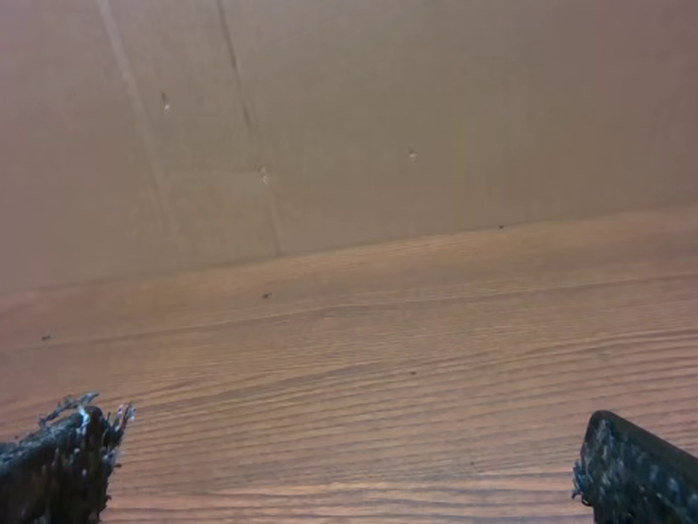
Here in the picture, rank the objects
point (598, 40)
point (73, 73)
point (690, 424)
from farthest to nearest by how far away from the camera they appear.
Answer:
1. point (73, 73)
2. point (598, 40)
3. point (690, 424)

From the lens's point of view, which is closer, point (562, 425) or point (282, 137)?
point (562, 425)

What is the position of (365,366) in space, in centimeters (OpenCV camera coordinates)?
(1.5, 8.9, 40.5)

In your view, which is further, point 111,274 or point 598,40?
point 111,274

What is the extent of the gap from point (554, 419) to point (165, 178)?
53.6 centimetres

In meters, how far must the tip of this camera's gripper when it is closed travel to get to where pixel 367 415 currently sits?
0.269

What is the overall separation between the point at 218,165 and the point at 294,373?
12.58 inches

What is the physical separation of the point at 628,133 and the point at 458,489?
1.527ft

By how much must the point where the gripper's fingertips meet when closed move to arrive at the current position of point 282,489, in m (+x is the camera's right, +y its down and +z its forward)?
(-0.044, 0.114, 0.213)

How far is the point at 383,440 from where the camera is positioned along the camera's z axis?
32.8 centimetres

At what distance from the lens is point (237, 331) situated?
1.625ft

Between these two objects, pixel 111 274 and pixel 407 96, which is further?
pixel 111 274

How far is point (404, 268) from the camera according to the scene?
1.800ft

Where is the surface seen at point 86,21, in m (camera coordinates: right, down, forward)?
(-0.307, -0.282, 0.550)

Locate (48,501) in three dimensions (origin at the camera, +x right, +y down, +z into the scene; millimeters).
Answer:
(-48, 38, 75)

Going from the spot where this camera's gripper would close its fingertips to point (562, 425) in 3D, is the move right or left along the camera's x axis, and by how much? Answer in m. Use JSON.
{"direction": "right", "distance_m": 0.140}

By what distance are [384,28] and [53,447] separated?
540mm

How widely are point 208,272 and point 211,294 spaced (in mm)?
72

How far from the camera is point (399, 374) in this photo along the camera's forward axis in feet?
1.263

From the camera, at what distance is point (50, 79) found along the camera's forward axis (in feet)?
1.911

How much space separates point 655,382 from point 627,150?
333mm

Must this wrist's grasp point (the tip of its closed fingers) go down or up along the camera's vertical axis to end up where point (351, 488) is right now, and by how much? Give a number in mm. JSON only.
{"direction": "down", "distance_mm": 109}

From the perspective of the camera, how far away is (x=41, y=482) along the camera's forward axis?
72 mm

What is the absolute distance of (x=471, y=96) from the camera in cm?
54.3

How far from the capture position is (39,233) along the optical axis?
0.676 metres

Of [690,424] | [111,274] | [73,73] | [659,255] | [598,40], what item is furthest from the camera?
[111,274]

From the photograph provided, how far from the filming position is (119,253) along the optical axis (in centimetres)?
67.8
